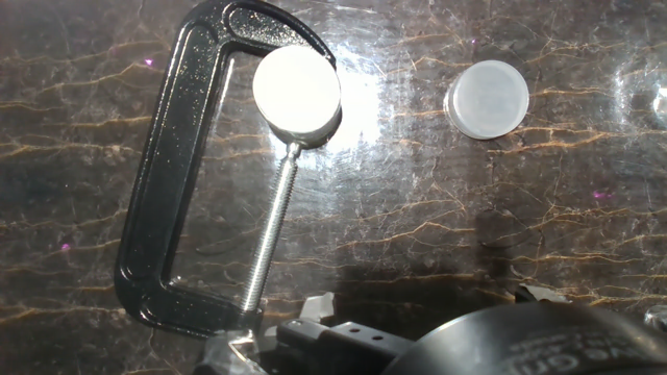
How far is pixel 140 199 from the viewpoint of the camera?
411 mm

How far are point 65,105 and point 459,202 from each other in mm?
363

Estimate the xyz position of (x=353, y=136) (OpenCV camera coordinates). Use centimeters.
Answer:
(1.2, -4.8, 42.3)

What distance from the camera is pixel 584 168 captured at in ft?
1.39

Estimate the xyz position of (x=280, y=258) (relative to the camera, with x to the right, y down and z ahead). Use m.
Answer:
(-0.054, 0.061, 0.425)

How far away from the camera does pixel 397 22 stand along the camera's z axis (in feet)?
1.38

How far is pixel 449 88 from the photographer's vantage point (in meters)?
0.42

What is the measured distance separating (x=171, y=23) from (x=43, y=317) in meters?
0.29

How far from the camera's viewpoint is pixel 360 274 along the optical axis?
1.396ft

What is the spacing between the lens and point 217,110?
1.386 feet

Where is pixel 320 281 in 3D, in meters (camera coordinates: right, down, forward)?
(-0.018, 0.082, 0.425)

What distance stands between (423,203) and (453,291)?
83 millimetres

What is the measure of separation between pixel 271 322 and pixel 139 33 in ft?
0.93

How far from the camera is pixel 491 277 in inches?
16.73

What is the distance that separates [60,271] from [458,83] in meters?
0.39

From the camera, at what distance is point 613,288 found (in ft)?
1.39

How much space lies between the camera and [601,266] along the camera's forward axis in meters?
0.42

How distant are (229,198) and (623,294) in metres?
0.36
